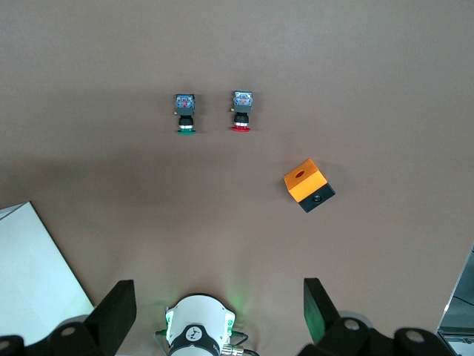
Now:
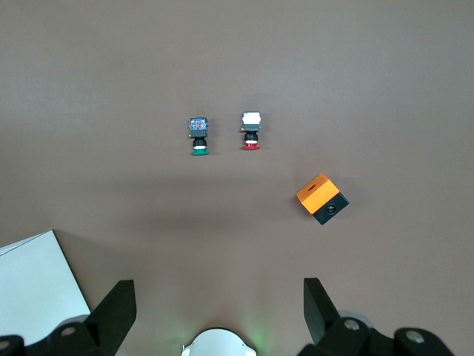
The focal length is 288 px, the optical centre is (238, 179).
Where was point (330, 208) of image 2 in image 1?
[316, 198]
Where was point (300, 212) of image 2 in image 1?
[286, 195]
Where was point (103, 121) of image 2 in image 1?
[78, 89]
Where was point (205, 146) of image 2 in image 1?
[192, 125]
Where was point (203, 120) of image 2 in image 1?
[190, 97]
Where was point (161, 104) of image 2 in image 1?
[144, 74]
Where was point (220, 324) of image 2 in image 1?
[202, 290]
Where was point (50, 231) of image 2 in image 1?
[28, 203]
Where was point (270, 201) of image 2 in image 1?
[257, 182]
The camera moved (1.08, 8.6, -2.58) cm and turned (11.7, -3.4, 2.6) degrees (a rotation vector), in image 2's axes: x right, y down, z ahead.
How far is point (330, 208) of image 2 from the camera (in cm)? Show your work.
Match in image 1: (316, 198)
Lens distortion: small
Without the rotation = (316, 198) rotated by (-11.7, 3.4, -2.6) degrees = (340, 255)
Parallax in y = 255 - 208 = 47 px
Pixels from centre = 255 - 179 = 76 px
Depth = (focal length * move down - pixels from centre * move ahead) / parallax = (288 * 8.6 - 76 * (-2.58)) / 47 = (2476.8 - (-196.08)) / 47 = 2672.88 / 47 = 56.9 cm
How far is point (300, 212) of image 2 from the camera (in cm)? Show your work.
Match in image 1: (286, 195)
Lens distortion: small
Without the rotation = (286, 195) rotated by (-11.7, 3.4, -2.6) degrees = (308, 253)
Parallax in y = 253 - 212 = 41 px
Pixels from centre = 253 - 179 = 74 px
Depth = (focal length * move down - pixels from centre * move ahead) / parallax = (288 * 8.6 - 74 * (-2.58)) / 41 = (2476.8 - (-190.92)) / 41 = 2667.72 / 41 = 65.1 cm
